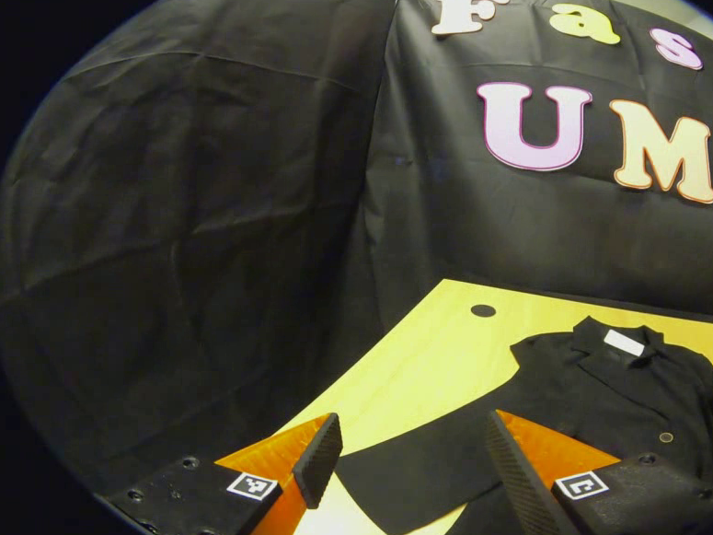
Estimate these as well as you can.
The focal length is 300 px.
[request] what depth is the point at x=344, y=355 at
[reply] around 87.1cm
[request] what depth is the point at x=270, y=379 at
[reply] around 63.0cm
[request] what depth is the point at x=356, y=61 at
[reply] around 64.1cm
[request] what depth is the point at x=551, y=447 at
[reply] around 7.3cm
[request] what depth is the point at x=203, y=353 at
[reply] around 48.1cm
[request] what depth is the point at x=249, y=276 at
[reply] around 56.4cm
